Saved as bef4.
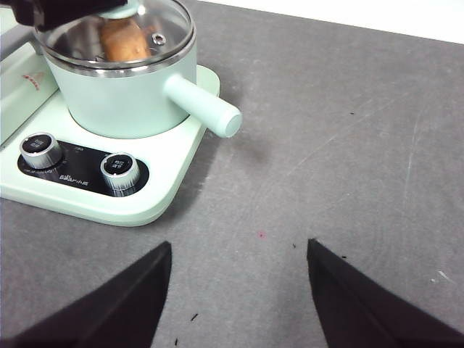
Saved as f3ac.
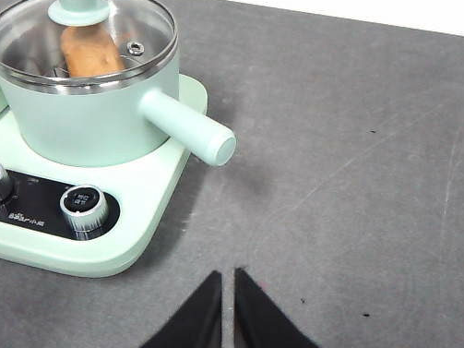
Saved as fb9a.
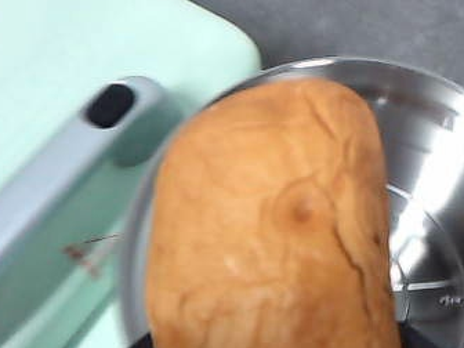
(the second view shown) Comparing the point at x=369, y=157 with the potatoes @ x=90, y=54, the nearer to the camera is the potatoes @ x=90, y=54.
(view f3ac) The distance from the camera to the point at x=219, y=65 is 23.4 inches.
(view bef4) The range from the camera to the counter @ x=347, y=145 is 18.0 inches.
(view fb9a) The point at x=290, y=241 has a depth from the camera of 4.1 inches.
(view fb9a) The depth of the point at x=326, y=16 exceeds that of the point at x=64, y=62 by 4.6 inches.
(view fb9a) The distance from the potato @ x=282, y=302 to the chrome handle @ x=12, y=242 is 6.3 inches.
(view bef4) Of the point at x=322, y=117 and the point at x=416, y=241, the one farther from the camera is the point at x=322, y=117.
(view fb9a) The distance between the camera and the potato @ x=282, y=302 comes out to 4.0 inches.
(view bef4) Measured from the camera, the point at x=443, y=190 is 16.4 inches away.
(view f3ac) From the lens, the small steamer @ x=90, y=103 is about 12.6 inches away.
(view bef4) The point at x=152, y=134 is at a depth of 14.4 inches.
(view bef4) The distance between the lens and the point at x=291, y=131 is 18.5 inches.
